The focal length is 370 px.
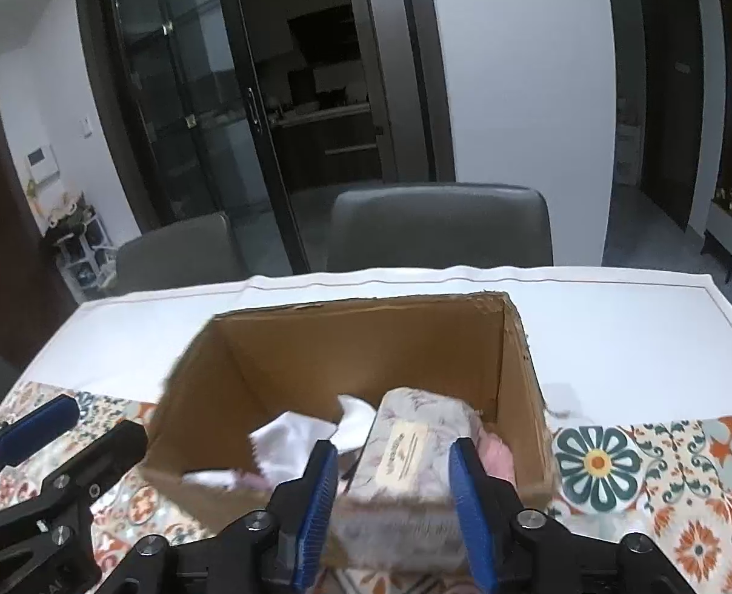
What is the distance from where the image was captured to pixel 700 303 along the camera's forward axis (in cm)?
39.4

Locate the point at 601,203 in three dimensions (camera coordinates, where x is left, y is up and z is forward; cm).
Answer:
(-86.0, 38.3, 116.7)

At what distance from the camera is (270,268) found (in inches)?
74.41

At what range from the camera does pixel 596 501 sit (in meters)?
0.231

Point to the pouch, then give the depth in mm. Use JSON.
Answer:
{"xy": [417, 449], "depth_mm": 219}

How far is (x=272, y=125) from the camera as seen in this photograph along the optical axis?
314.5 cm

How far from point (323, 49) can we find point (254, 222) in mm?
2308

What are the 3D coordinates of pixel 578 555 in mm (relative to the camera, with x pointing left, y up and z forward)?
(-48, -56, 58)

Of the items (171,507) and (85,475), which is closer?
(85,475)

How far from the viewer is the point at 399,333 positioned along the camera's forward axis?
27.0 centimetres

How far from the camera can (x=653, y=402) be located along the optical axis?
0.961 ft

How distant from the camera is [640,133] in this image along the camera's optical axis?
2.432 metres

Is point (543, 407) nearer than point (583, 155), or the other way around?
point (543, 407)

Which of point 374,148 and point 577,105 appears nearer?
point 577,105

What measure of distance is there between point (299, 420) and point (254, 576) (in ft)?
0.677

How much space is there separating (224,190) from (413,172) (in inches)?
34.56

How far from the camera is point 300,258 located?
1763 millimetres

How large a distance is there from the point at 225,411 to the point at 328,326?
116mm
